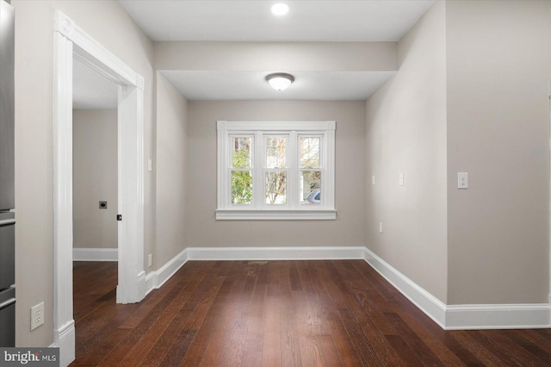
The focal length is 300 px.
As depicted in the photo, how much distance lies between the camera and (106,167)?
4703mm

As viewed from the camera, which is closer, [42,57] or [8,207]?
[8,207]

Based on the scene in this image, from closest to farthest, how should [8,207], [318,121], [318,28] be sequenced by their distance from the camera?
[8,207] < [318,28] < [318,121]

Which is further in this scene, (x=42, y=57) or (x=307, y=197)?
(x=307, y=197)

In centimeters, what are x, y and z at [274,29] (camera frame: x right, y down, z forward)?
(-1, -160, 308)

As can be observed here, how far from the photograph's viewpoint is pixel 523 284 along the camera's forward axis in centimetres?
238

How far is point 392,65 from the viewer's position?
3.34 meters

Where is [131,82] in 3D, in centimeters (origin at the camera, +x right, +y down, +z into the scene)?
(-136, -96, 279)

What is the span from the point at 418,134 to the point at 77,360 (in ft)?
10.6

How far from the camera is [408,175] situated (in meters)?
3.05

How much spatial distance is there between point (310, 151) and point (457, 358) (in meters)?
3.25

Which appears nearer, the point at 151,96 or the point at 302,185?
the point at 151,96

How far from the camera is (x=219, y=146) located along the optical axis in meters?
4.50

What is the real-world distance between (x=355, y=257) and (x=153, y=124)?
3366mm

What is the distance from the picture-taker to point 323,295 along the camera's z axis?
9.96ft

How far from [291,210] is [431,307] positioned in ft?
7.69

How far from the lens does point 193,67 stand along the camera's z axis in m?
3.33

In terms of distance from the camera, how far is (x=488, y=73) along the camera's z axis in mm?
2379

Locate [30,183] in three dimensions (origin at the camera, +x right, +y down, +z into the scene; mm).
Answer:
(-1358, -2, 1638)

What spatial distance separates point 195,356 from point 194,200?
2.78m

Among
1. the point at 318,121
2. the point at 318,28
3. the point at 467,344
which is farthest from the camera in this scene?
the point at 318,121

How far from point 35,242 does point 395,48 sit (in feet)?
12.1

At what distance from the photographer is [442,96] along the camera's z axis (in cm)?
241
